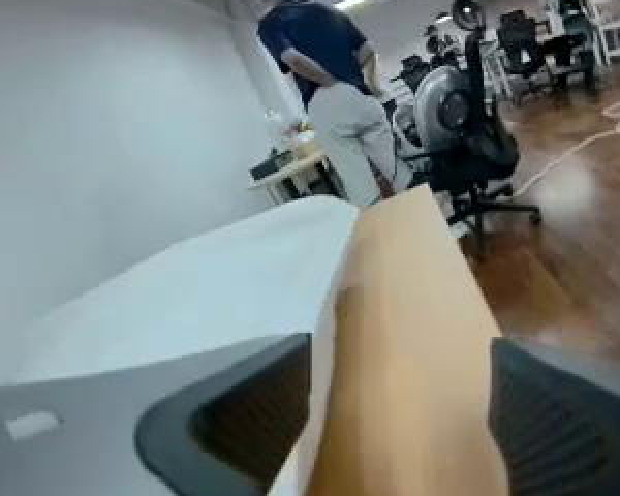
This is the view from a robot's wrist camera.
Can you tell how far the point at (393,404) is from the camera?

0.263 m

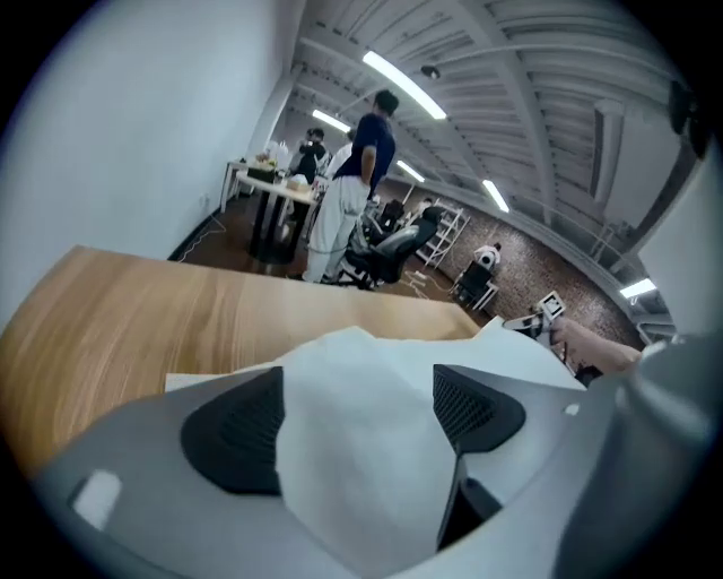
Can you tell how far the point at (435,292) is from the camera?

3.382 m

